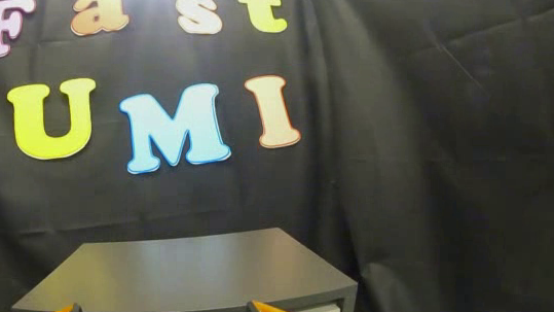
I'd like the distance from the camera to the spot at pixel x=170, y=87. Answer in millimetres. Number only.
1074
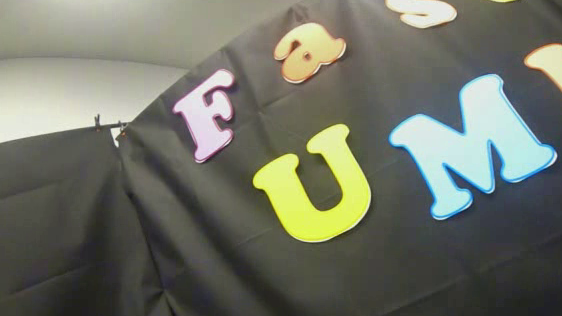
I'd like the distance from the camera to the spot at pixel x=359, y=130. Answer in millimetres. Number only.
855
